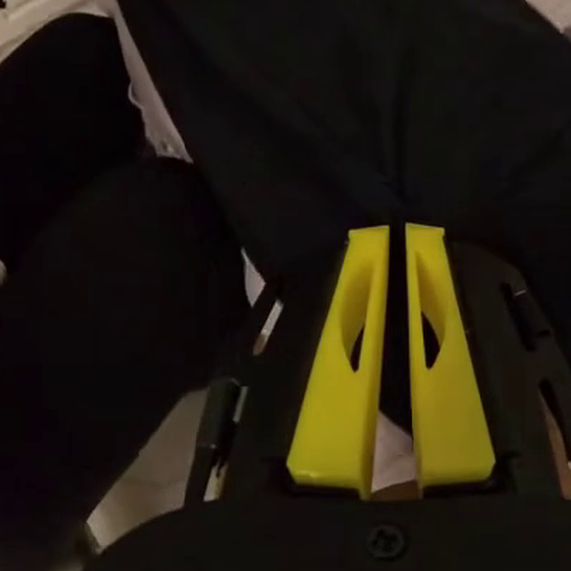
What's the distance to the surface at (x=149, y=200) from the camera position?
30.0cm.
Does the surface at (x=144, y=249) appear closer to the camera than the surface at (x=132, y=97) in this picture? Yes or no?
Yes.
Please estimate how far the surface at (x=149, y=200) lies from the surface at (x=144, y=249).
3.7cm.
